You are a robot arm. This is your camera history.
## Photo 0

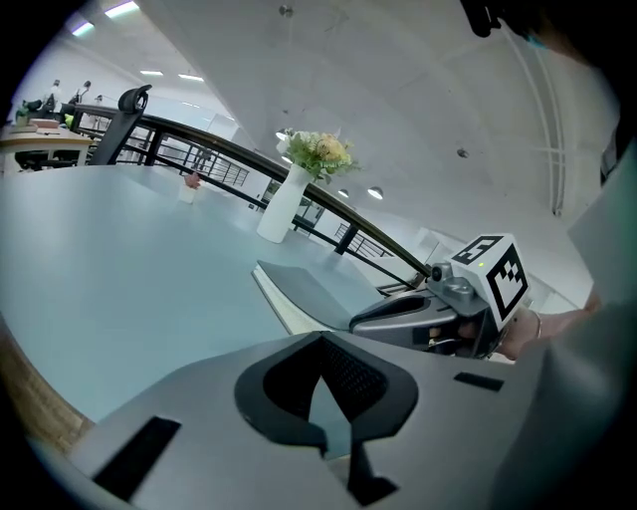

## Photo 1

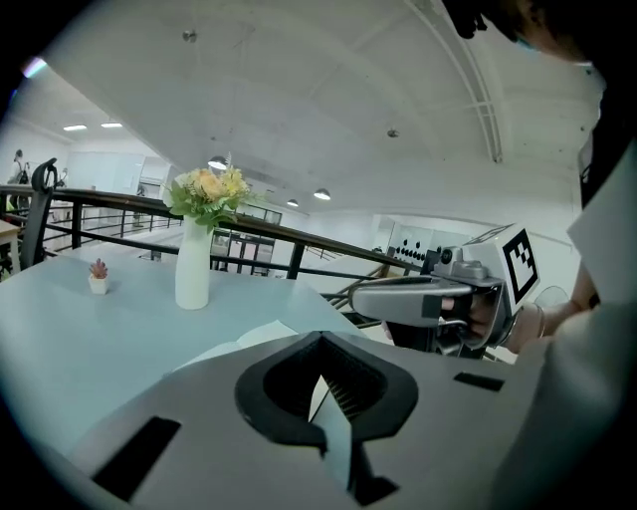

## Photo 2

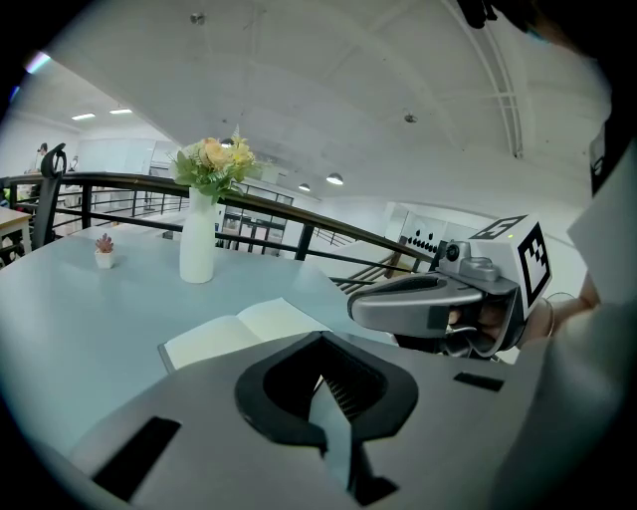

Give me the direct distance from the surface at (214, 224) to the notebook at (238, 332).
282 mm
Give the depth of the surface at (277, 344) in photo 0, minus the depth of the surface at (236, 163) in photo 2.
-184 mm
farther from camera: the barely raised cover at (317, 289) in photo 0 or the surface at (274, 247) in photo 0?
the surface at (274, 247) in photo 0
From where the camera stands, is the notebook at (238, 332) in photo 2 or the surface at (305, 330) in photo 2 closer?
the notebook at (238, 332) in photo 2
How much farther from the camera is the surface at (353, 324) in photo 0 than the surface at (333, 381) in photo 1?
75 mm
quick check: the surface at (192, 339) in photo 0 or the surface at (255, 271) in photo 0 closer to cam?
the surface at (192, 339) in photo 0
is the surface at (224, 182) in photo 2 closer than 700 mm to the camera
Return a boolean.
true
